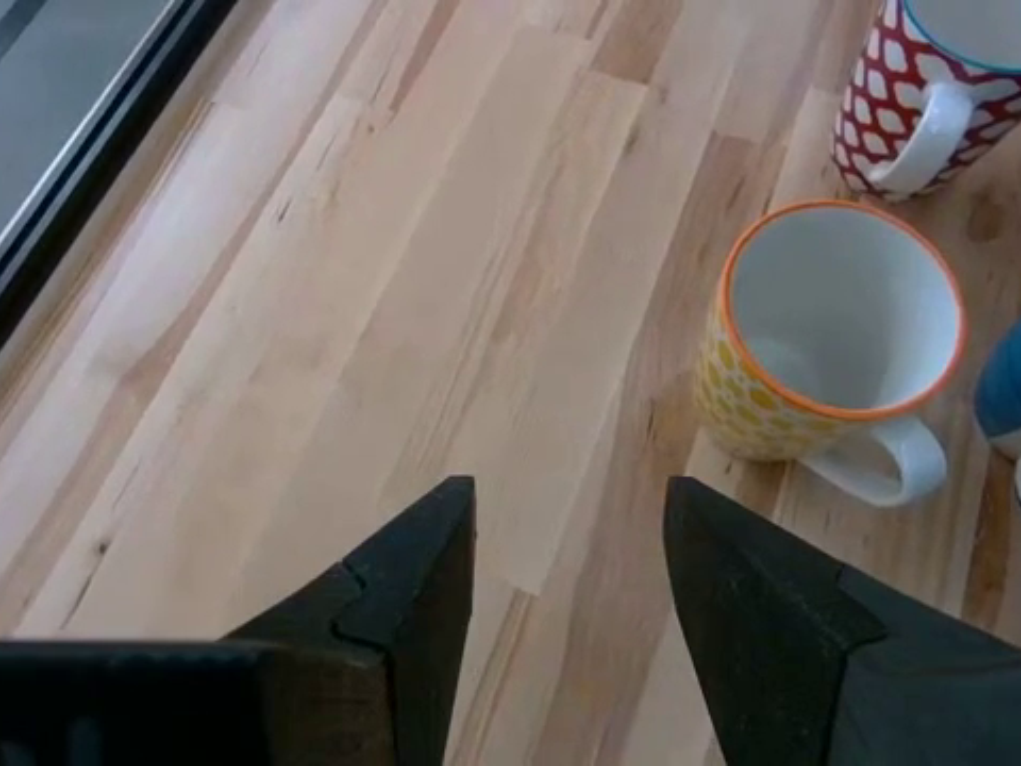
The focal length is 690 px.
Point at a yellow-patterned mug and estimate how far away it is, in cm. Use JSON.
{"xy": [837, 328], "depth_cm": 30.5}
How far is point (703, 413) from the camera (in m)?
0.321
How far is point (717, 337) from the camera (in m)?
0.253
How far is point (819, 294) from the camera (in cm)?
29.6
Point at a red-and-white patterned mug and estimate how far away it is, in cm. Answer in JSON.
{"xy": [964, 62], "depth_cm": 27.2}
